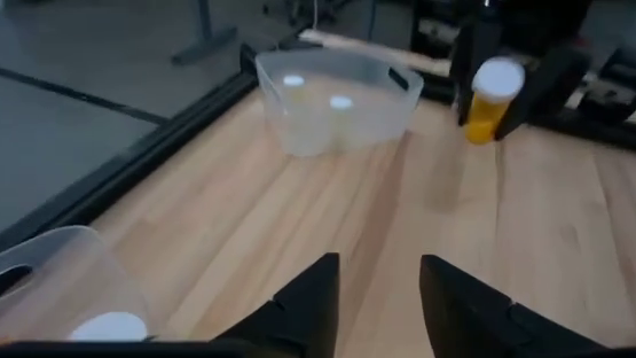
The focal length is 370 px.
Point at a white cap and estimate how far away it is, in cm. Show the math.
Pixel: (500, 75)
Opposite edges: (488, 98), (511, 58)
Apparent size = sqrt((511 - 488)^2 + (98 - 58)^2) = 46 px
Physical size: about 2.7 cm
Distance = focal length * physical size / apparent size = 370 * 2.7 / 46 = 21.7 cm
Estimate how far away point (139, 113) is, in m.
1.99
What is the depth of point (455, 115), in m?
0.60
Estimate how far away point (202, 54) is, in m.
2.57
